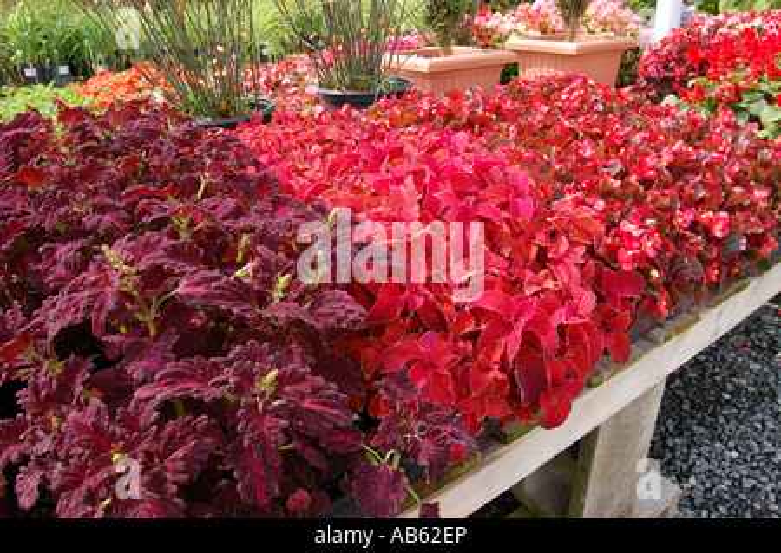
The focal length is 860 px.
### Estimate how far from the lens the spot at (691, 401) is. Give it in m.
1.81 m

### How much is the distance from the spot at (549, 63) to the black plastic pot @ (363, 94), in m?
1.14 m

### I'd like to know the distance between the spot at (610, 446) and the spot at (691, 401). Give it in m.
0.58 m

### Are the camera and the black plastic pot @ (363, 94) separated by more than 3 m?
no

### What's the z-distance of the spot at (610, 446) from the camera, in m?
1.31 m

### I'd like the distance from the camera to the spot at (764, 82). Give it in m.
2.12 m

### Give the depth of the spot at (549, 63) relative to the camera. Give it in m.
3.04 m

